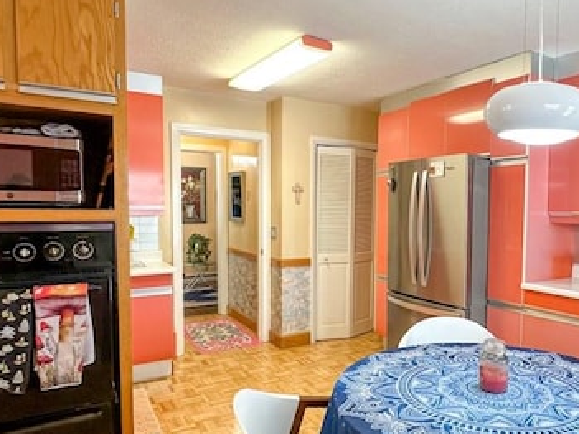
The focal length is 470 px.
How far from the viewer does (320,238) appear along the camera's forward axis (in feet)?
15.1

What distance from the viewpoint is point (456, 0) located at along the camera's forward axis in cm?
225

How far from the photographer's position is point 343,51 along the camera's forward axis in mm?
3108

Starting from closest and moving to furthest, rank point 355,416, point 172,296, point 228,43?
point 355,416, point 228,43, point 172,296

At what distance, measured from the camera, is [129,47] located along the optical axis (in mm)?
3264

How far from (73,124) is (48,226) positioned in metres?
0.47

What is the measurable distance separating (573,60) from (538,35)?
1.50 ft

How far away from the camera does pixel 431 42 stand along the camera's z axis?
2821 millimetres

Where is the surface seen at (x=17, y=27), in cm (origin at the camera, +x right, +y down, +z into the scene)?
(-91, -65, 184)

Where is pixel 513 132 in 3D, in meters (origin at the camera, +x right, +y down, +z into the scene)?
(0.76, -0.29, 1.51)

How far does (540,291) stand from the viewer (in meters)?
2.73

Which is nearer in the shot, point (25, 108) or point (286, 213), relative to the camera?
point (25, 108)

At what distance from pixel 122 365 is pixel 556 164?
9.11 ft

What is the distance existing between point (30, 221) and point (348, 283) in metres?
3.27

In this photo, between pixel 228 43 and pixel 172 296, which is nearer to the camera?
pixel 228 43

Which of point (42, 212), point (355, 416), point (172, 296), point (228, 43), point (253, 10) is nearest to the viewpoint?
point (355, 416)

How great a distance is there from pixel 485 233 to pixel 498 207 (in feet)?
0.67

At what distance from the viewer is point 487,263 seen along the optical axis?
3.13 meters

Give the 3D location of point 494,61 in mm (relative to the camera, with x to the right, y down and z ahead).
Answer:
(1405, -1059, 3075)

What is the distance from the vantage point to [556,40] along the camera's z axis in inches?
104

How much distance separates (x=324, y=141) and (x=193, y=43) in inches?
68.8

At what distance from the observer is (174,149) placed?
14.3ft
